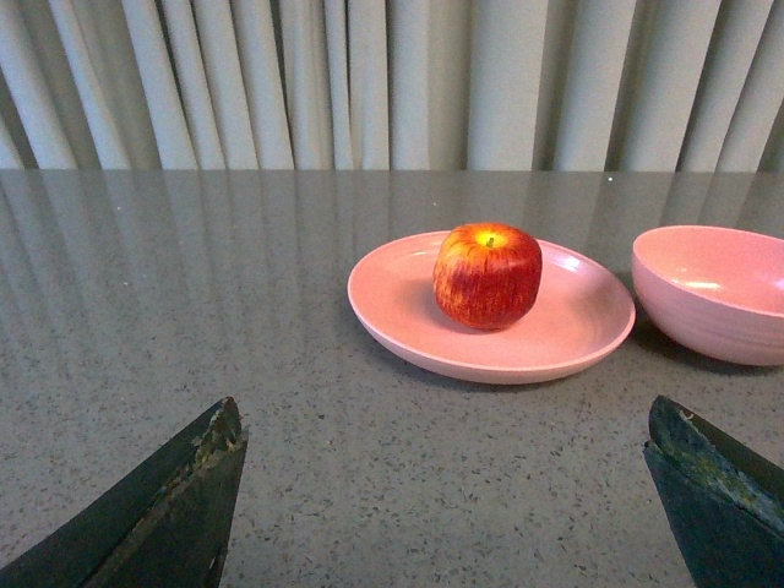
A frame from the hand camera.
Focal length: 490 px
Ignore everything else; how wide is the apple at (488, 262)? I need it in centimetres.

6.6 centimetres

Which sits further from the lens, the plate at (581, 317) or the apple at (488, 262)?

The plate

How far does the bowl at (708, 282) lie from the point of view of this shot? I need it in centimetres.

37.1 centimetres

